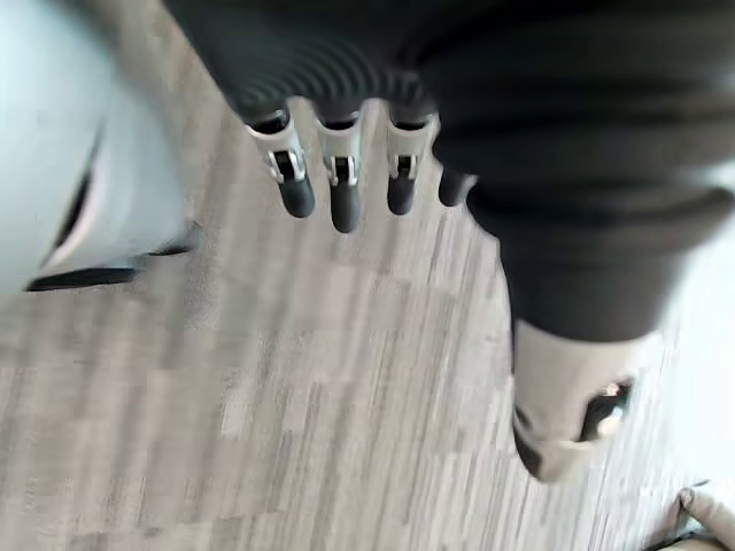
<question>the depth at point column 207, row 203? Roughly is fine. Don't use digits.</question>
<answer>Fifty-six centimetres.</answer>
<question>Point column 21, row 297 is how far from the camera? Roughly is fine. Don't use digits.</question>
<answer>Forty-six centimetres.</answer>
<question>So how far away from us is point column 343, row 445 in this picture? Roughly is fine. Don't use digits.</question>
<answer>Seventy-five centimetres.</answer>
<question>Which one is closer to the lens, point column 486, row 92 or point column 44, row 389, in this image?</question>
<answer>Point column 486, row 92.</answer>
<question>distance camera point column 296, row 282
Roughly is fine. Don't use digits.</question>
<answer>Sixty-five centimetres.</answer>
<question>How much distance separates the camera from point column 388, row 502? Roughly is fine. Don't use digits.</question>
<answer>Eighty-three centimetres.</answer>
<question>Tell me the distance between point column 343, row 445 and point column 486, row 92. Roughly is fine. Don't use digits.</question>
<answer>Eighty centimetres.</answer>
